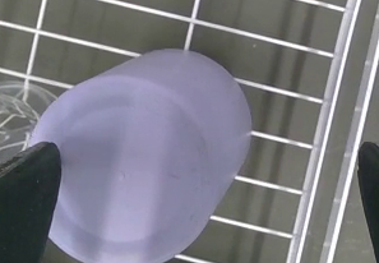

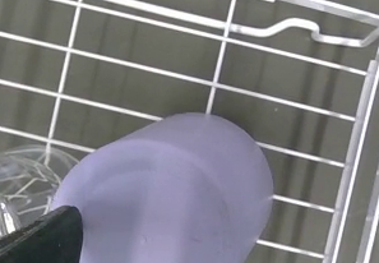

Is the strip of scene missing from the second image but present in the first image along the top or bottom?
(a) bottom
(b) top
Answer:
a
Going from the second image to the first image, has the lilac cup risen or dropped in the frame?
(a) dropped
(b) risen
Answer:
b
